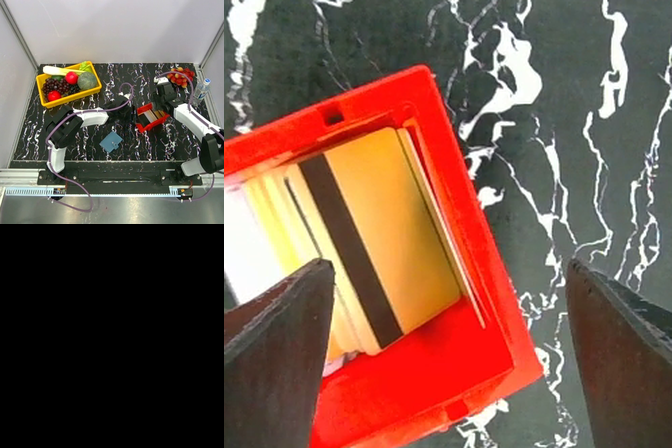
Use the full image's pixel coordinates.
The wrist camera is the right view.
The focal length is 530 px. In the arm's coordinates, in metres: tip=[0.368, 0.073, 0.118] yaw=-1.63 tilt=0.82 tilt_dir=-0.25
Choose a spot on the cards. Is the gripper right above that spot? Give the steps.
Cards: at (374, 228)
Where the gripper would land: (415, 236)
Offset right in the picture ≈ -0.018 m
Offset up in the picture ≈ 0.005 m
Picture right, in the arm's axes = (cos(yaw), sin(yaw)) = (cos(-1.63), sin(-1.63)) = (-0.059, -0.998)
Picture up, in the arm's axes = (-sin(yaw), cos(yaw)) = (0.998, -0.059)
Move = offset right × picture right + offset up × picture up = -0.018 × (-0.059, -0.998) + 0.005 × (0.998, -0.059) = (0.006, 0.018) m
New position = tip + move = (0.368, 0.073) + (0.006, 0.018) = (0.374, 0.091) m
Length of the move = √(0.006² + 0.018²) = 0.019 m
Lined up (within 0.02 m)? 0.019 < 0.02, so yes
